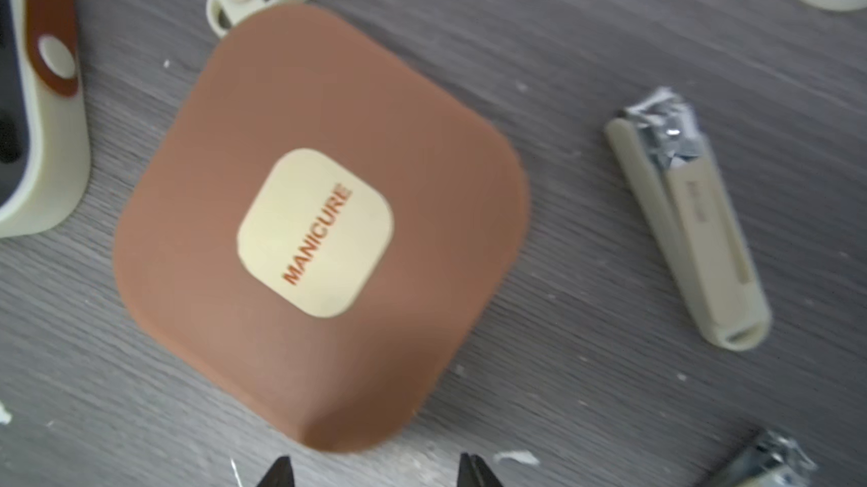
To get to the brown case @ <322, 226>, what vertical direction in the photo does the small clipper @ <661, 145> need to move in?
A. up
B. down
B.

To get to the small clipper @ <661, 145>, must the brown case @ <322, 226> move right or left in the picture?
A. right
B. left
A.

